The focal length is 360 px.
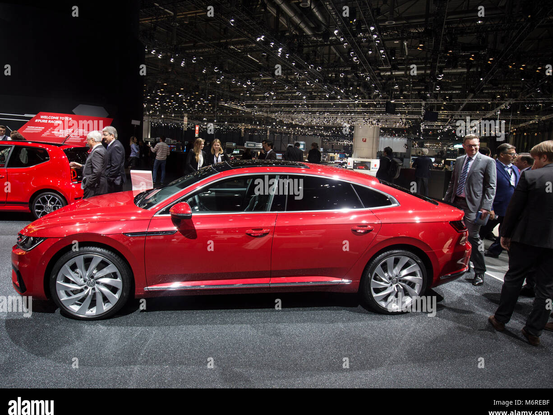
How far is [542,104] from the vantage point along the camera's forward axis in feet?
69.1

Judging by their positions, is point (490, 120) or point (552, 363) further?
point (490, 120)

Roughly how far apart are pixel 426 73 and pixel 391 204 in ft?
62.0

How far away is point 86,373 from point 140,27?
20.3 metres

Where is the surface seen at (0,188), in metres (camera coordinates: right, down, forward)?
(-4.91, -0.34, 6.45)

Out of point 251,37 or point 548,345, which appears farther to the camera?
point 251,37

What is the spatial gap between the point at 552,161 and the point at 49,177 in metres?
7.35

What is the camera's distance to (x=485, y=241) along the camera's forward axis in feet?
23.2

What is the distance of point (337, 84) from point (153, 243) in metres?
21.2

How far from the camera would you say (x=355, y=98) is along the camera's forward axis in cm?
2791

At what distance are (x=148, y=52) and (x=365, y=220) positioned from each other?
1751 centimetres

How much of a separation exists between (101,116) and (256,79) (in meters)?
16.7

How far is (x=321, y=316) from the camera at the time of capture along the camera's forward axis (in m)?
3.52

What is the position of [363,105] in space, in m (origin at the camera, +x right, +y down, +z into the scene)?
(7.84, -9.20, 32.57)

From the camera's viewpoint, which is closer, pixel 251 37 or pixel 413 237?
pixel 413 237

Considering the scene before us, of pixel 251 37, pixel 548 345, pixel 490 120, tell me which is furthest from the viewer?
pixel 490 120

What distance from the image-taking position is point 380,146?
37.0 meters

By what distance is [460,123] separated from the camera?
33.4 metres

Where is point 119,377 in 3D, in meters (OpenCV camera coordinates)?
(-1.09, 1.19, 2.51)

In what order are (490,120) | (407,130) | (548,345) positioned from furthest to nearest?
(407,130) > (490,120) > (548,345)

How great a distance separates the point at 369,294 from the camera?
3.56 m

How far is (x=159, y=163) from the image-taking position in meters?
12.9

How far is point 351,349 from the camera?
2.97 m
